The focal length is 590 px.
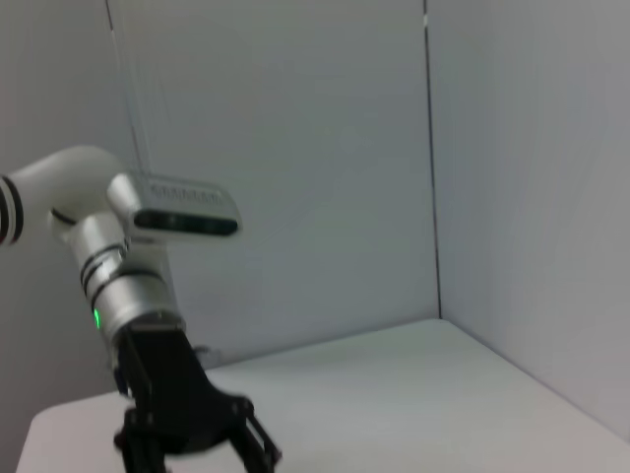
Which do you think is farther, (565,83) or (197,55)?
(197,55)

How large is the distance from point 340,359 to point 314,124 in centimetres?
32.3

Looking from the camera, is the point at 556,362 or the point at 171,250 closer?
the point at 556,362

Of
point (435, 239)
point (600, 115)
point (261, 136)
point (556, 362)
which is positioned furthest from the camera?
point (435, 239)

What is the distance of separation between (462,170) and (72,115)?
20.39 inches

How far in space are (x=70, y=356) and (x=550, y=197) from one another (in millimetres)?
735

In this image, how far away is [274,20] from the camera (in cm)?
75.7

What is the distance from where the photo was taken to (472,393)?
693mm

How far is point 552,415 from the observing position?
63.3 centimetres

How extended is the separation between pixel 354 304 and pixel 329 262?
3.18 inches

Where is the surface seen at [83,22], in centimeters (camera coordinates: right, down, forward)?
(-29.9, -27.2, 75.7)

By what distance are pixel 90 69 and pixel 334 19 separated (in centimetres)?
32.1

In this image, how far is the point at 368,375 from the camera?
0.765 metres

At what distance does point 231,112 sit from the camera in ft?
2.523

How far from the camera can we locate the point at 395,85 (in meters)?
0.826

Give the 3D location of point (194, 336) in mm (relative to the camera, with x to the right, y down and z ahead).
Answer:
(-176, 137, 828)

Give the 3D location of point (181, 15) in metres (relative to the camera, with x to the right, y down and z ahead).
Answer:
(-0.168, -0.268, 0.725)

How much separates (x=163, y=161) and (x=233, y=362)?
0.300 m

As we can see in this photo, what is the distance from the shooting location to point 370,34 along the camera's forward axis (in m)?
0.799

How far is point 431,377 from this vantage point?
74.2 centimetres

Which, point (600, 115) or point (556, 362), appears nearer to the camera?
point (600, 115)

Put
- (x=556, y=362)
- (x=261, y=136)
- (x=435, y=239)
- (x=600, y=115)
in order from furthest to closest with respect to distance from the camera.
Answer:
(x=435, y=239) > (x=261, y=136) > (x=556, y=362) > (x=600, y=115)

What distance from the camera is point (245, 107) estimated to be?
77.3 centimetres
